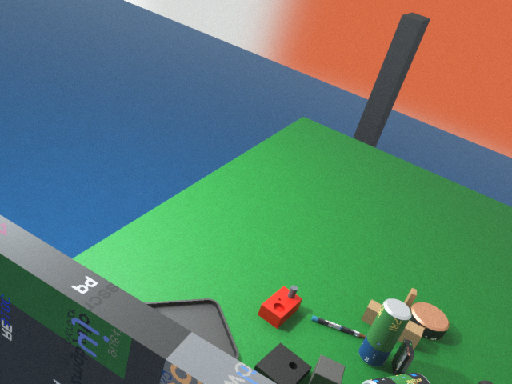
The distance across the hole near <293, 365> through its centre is 1.6 centimetres.
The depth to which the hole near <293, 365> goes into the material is 1.4 centimetres.
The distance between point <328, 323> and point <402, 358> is 15.5 centimetres.
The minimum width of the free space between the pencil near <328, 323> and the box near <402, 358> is 5.6 centimetres.
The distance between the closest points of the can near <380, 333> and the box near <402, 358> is 1.5 centimetres.
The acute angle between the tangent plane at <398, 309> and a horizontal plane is 0 deg.
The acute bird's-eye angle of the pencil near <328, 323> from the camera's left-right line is 12 deg.
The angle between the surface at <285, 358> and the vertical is 90 deg.
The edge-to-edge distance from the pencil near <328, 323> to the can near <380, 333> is 1.6 centimetres.
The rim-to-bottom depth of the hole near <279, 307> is 0.8 centimetres.
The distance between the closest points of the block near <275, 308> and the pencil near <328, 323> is 3.3 centimetres.
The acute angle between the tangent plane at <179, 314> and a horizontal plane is 0 deg.
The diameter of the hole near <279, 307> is 2.4 centimetres.
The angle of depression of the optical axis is 29 deg.
